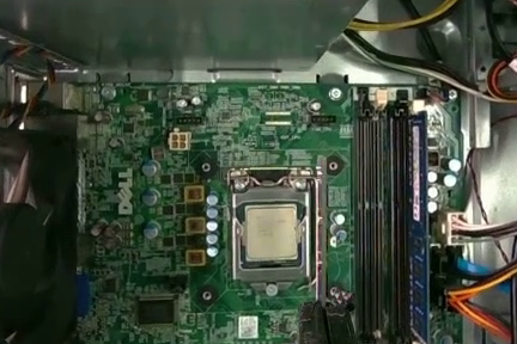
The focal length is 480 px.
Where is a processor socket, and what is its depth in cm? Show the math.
Pixel: (274, 201)
Opposite edges: (274, 169), (274, 281)
Size in the image = 281 - 169 = 112 px
Physical size ≈ 6.5 cm
Depth = focal length × physical size / size in the image = 480 × 6.5 / 112 = 27.9 cm
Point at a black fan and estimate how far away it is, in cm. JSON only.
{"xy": [0, 272], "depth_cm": 15.9}
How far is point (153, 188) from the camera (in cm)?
27.4
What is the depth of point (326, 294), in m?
0.283
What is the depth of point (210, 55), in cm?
24.0
